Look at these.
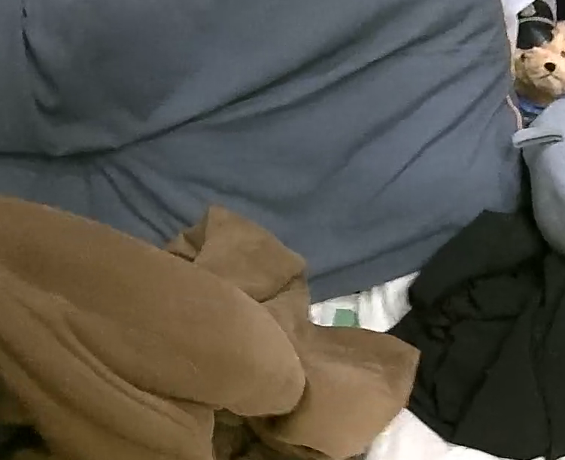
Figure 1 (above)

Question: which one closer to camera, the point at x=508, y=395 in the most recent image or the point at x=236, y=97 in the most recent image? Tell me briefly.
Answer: The point at x=508, y=395 in the most recent image is in front.

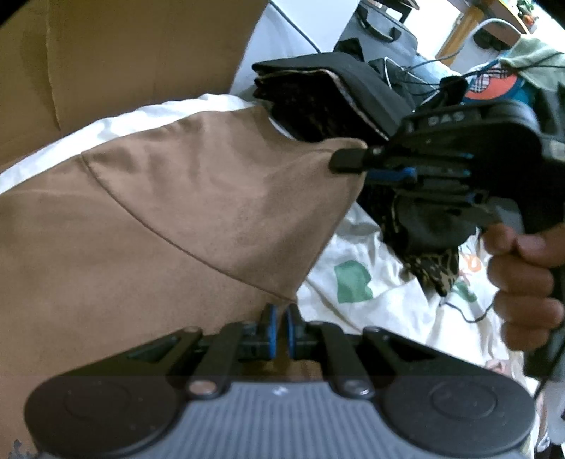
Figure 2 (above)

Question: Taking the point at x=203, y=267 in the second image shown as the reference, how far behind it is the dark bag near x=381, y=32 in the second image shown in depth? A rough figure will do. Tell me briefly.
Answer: 32 cm behind.

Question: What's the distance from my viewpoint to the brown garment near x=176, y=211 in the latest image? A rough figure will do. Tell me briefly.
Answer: 18 cm, roughly.

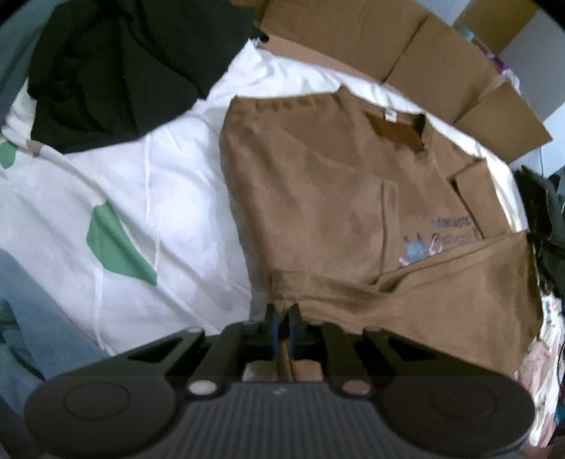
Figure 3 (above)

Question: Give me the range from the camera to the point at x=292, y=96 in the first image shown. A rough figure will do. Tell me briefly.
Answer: 52 cm from the camera.

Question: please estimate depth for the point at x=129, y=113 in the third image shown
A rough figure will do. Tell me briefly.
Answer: 21 cm.

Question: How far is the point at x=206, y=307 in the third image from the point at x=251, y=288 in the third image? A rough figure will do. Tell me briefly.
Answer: Just about 4 cm.

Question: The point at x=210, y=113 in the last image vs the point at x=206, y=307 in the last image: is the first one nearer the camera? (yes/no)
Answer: no

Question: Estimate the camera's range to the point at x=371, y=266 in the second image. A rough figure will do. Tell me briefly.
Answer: About 23 cm from the camera.

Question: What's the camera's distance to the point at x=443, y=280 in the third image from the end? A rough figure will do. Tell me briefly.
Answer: It's 51 cm away.

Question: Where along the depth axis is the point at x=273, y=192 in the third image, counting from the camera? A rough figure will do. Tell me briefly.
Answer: Looks like 22 cm.

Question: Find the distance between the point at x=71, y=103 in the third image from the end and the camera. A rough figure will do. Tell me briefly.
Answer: I'd estimate 51 cm.

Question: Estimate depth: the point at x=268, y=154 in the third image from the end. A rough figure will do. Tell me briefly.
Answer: 53 cm from the camera.

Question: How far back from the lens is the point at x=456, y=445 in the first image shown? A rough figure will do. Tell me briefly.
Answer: 40 cm or so.

